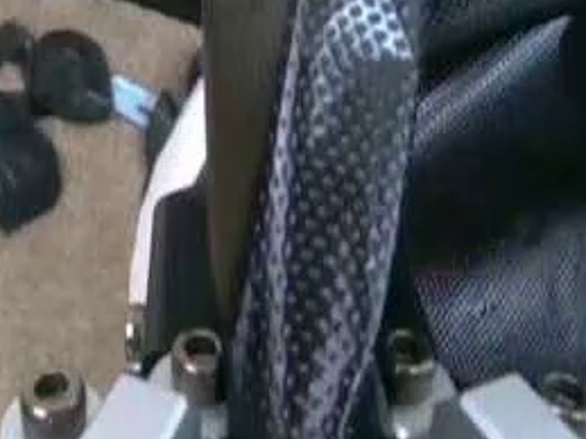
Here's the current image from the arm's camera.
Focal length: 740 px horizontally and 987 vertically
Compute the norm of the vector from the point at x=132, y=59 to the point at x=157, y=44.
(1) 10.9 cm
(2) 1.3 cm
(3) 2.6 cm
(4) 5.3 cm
3
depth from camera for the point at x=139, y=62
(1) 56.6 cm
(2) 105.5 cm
1
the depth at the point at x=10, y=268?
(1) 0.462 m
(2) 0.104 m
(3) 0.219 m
1
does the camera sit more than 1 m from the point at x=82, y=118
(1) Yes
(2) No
2
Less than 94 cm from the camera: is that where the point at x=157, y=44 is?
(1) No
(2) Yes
2
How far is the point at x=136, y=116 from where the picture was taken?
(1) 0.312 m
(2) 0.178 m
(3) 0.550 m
3
